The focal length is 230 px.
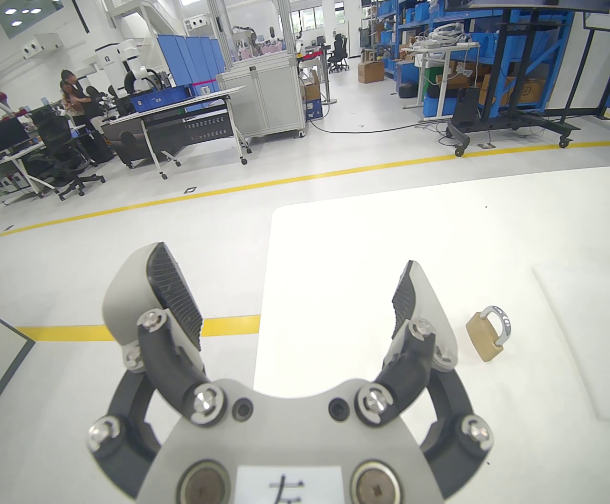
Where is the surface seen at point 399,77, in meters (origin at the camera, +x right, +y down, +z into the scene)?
(1.839, -3.116, 3.902)

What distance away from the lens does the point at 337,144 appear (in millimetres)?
2669

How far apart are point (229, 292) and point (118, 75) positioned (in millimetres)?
3657

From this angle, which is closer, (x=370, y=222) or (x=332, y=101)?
(x=370, y=222)

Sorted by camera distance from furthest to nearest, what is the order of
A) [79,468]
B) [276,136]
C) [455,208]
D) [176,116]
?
1. [276,136]
2. [176,116]
3. [79,468]
4. [455,208]

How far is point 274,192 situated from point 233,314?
4.101ft

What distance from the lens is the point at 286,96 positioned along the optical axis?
289.2 centimetres

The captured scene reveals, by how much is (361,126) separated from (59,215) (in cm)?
406.5

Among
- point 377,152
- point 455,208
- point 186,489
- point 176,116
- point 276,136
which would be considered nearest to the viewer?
point 186,489

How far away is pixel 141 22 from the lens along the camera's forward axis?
3.38 metres

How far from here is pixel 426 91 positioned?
9.030 ft

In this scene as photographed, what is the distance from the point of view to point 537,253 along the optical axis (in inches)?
12.51

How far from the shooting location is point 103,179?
3.23m

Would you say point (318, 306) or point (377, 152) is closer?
point (318, 306)

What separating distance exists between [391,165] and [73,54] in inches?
212.34

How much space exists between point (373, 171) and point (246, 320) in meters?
1.68

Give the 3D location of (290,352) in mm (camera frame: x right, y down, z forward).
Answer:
(-8, 127, 290)

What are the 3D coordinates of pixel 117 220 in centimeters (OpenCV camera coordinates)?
(-182.9, -33.1, 226.7)

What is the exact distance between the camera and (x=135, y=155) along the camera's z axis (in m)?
3.20

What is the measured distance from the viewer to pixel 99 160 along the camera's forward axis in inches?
156.16

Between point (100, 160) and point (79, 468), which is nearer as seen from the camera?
point (79, 468)

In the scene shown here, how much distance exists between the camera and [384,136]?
2585 millimetres

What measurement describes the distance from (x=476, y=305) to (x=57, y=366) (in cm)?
186.6
